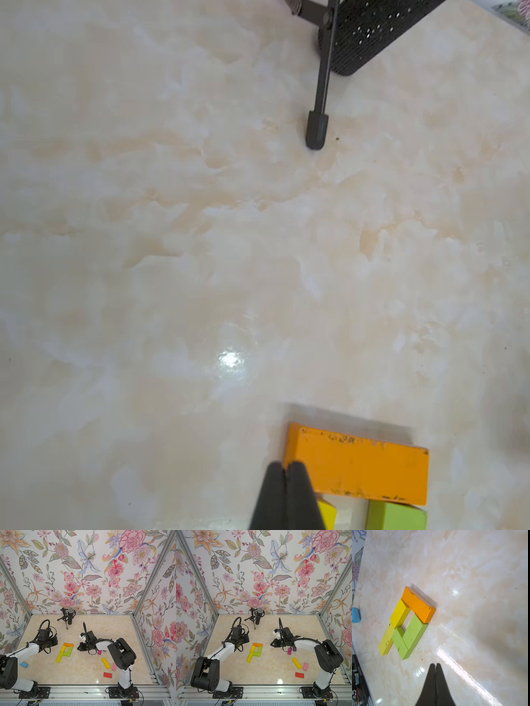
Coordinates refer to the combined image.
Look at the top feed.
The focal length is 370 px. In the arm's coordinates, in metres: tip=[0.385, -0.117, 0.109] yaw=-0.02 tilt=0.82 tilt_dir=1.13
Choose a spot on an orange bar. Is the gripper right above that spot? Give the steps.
Orange bar: pixel (364, 466)
Where the gripper would land: (209, 436)
Error right in the image ≈ 0.081 m
Error up in the image ≈ -0.017 m
Image right, in the arm's axes = (cos(yaw), sin(yaw)) = (cos(-0.02), sin(-0.02)) = (1.000, -0.020)
Image up, in the arm's axes = (-sin(yaw), cos(yaw)) = (0.020, 1.000)
Move = error right × image right + error up × image up = 0.081 × (1.000, -0.020) + (-0.017) × (0.020, 1.000) = (0.081, -0.019) m
New position = tip + move = (0.385, -0.117) + (0.081, -0.019) = (0.466, -0.136) m
Length of the move = √(0.081² + (-0.019)²) = 0.083 m
Lined up (within 0.02 m)? 0.083 ≥ 0.02, so no
